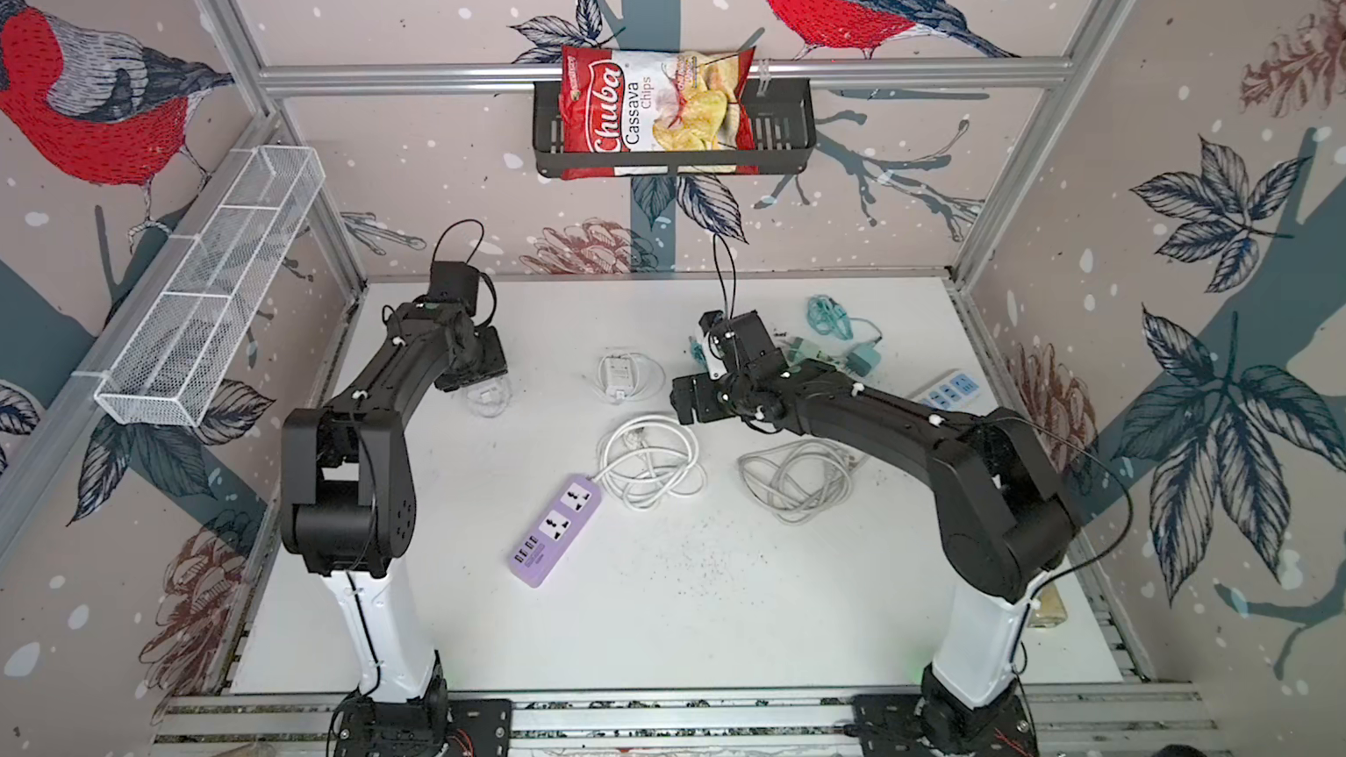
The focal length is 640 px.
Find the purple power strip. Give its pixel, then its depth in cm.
(554, 533), 88.0 cm
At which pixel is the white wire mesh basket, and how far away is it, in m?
(180, 352), 0.730 m
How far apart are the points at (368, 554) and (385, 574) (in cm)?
3.5
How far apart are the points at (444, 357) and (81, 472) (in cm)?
39.2
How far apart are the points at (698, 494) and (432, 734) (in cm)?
44.9
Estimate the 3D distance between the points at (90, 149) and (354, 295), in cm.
60.4
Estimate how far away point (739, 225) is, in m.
1.22
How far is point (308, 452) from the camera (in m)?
0.52
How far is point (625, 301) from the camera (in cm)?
129.1
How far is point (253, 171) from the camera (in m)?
0.92
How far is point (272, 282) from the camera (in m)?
0.82
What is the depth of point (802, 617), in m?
0.83
